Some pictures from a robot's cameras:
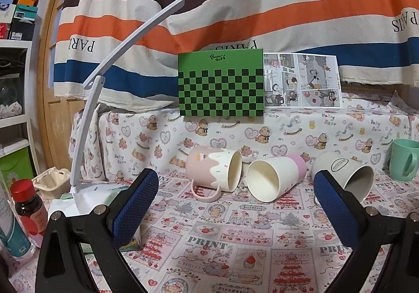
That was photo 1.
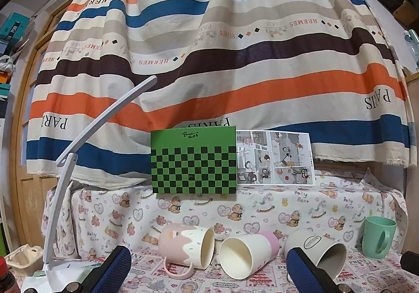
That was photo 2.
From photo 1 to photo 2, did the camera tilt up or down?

up

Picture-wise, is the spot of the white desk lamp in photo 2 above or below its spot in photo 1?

below

